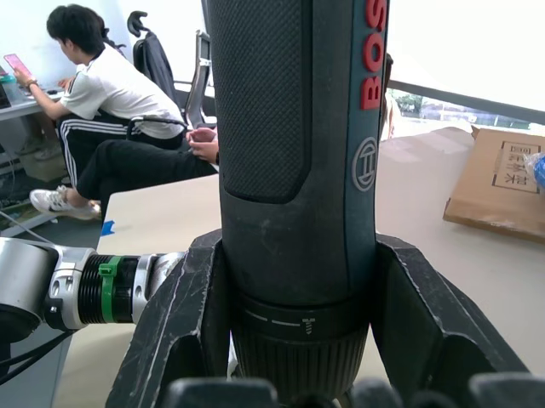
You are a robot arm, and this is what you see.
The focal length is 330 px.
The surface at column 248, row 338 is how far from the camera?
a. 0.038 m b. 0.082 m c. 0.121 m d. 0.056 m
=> b
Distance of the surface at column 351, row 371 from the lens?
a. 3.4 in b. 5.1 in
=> a
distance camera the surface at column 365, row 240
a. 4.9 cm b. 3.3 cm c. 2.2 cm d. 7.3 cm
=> d
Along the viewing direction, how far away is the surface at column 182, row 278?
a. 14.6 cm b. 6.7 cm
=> b
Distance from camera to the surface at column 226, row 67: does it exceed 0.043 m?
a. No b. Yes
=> b
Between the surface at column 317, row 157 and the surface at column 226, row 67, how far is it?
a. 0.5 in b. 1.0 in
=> b
